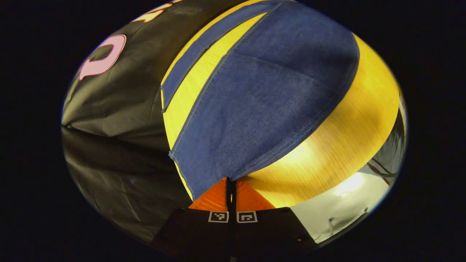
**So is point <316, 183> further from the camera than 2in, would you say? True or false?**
True

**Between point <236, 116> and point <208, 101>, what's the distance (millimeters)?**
87mm

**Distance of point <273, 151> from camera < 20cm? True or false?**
True

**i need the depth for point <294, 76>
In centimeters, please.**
11cm

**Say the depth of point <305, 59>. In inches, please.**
4in

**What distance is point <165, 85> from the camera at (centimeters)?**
44cm

